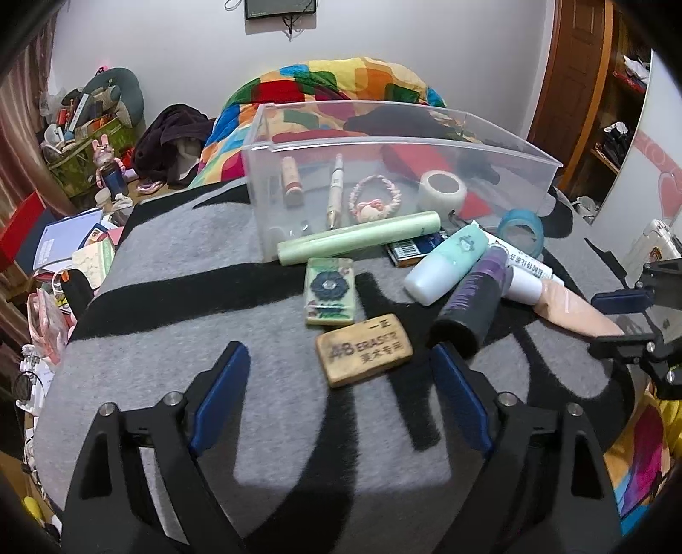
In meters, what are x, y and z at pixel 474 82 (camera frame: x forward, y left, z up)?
(1.391, -1.009, 1.459)

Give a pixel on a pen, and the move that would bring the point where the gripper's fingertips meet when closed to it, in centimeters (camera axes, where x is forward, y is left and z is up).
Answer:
(335, 192), offset (1.4, 0.3, 8.2)

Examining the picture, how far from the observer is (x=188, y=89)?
3.650 feet

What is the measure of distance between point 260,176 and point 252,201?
16 millimetres

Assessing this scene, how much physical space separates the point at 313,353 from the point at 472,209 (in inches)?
6.05

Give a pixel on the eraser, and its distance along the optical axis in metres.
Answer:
(364,349), 0.110 metres

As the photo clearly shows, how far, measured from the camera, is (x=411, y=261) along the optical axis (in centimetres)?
16.1

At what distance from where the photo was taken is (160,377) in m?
0.10

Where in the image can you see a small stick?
[290,180]

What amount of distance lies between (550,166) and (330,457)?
0.26 meters

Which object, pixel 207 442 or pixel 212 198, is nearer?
pixel 207 442

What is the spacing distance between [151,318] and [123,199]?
2.861 feet

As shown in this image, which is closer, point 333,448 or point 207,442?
point 207,442

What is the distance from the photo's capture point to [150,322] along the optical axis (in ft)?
0.41

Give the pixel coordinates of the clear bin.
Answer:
(404, 145)

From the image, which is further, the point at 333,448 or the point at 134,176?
the point at 134,176

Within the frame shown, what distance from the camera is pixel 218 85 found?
116.8 cm

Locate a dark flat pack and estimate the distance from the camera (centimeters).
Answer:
(416, 248), 16.5 centimeters

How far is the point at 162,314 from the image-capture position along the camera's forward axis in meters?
0.13

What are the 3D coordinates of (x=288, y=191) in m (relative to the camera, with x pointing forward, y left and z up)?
(0.136, 0.029, 0.045)

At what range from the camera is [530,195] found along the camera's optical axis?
0.18 meters

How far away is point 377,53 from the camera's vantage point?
1.21m
